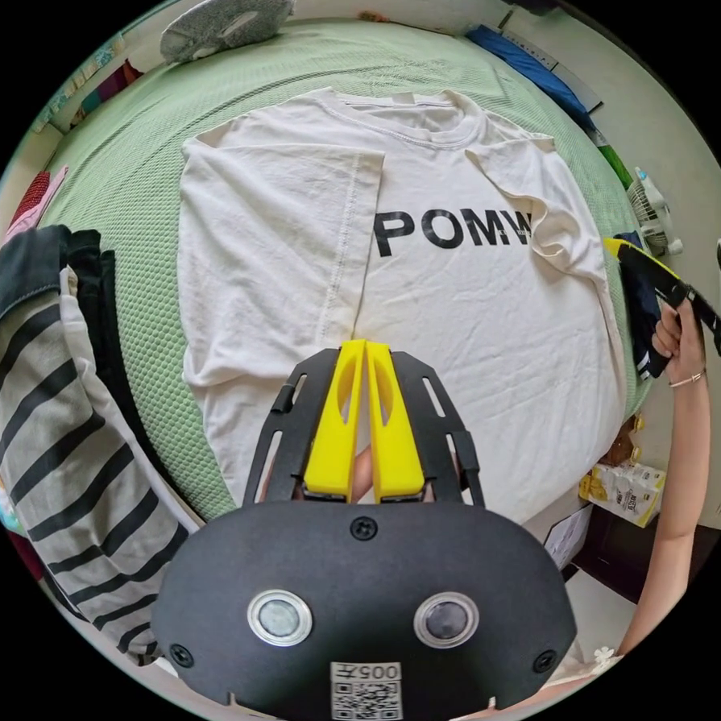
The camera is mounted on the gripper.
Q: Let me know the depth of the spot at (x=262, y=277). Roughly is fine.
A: roughly 6 inches
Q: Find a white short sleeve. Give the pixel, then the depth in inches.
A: (x=429, y=287), 7 inches
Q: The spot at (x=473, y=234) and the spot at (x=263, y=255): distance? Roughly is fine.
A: roughly 8 inches
